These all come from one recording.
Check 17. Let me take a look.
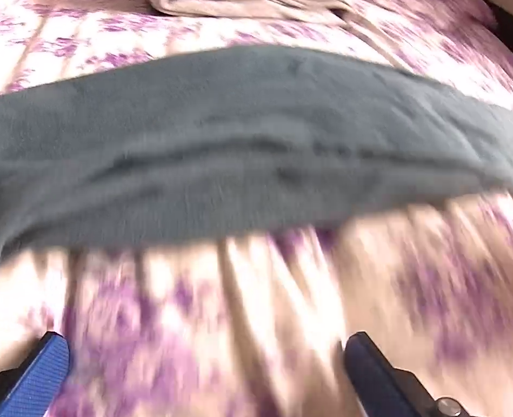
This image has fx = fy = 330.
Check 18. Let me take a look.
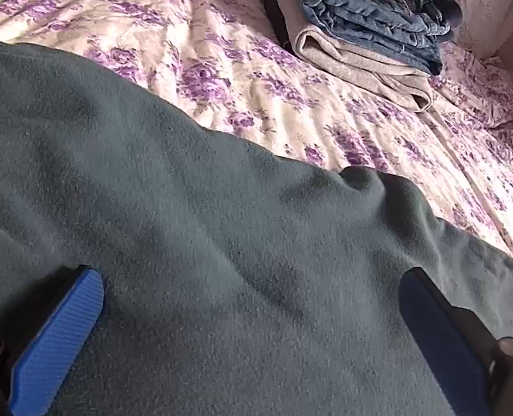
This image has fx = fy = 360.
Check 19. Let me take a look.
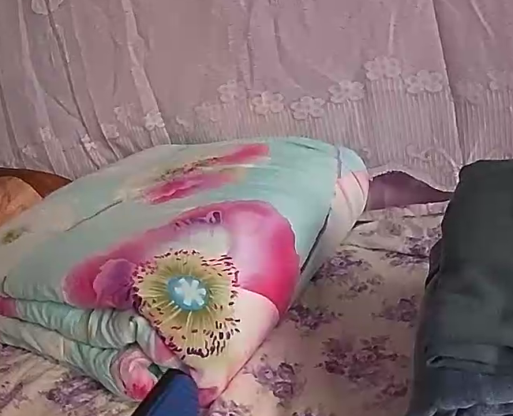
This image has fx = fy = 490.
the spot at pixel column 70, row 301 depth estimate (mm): 434
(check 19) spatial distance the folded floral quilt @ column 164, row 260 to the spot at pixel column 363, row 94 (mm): 394
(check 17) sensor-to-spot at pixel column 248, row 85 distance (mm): 195
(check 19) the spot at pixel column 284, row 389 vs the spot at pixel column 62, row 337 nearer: spot at pixel column 284, row 389
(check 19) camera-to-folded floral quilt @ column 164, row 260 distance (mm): 419
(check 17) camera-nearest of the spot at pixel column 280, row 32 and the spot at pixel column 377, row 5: spot at pixel column 280, row 32
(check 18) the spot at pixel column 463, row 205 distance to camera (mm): 320
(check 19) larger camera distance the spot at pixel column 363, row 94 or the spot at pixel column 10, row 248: spot at pixel column 363, row 94
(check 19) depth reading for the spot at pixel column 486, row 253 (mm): 293
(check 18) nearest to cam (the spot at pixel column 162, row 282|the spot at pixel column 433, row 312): spot at pixel column 433, row 312
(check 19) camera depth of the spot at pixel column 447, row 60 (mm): 595
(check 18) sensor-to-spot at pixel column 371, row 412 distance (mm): 125
